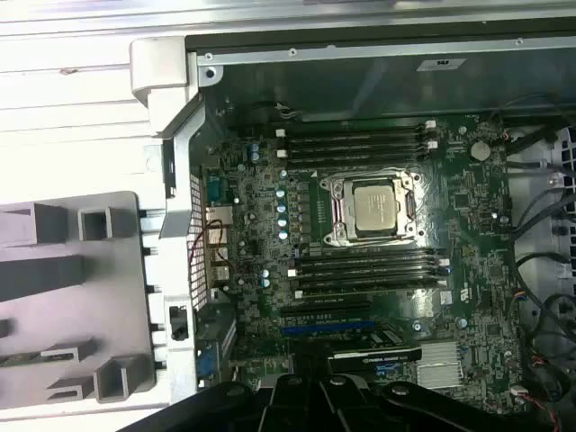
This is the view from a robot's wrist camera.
The square metal processor socket at 374,202 appears at a camera distance of 35.2 cm.
In reality, the square metal processor socket at 374,202 is 4.1 cm wide.
